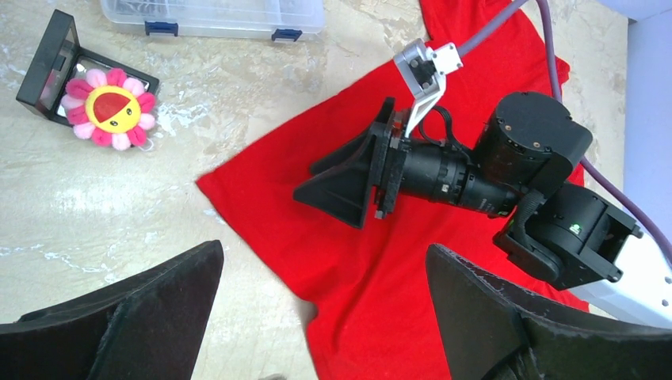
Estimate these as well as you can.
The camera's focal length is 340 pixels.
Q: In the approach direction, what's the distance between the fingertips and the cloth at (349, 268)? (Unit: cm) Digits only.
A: 13
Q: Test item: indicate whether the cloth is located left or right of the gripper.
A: right
